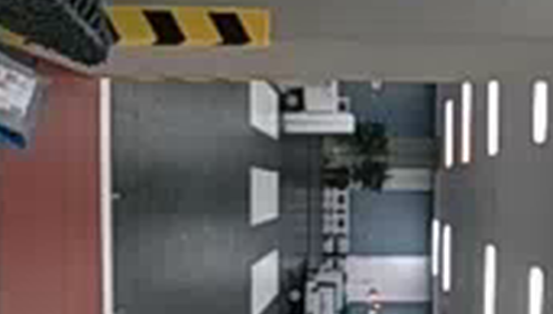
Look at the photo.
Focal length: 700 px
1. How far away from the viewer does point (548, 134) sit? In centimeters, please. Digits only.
597
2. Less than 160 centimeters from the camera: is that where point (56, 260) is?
Nope.
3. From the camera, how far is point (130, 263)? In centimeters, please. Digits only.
339
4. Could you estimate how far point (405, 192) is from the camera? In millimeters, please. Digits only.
11292
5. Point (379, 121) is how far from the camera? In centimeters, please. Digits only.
1146
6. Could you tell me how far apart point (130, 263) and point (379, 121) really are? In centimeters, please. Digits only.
849
